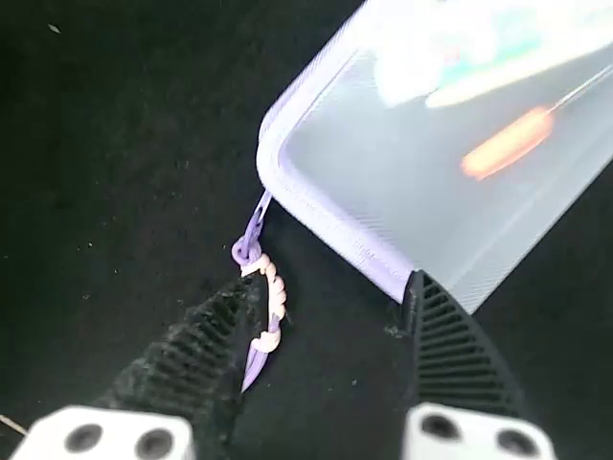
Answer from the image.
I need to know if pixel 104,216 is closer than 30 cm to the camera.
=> Yes
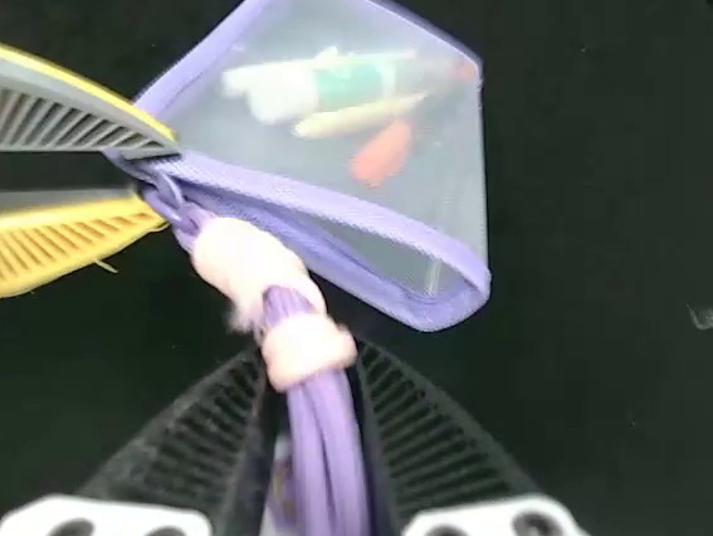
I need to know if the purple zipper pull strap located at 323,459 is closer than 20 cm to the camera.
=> Yes
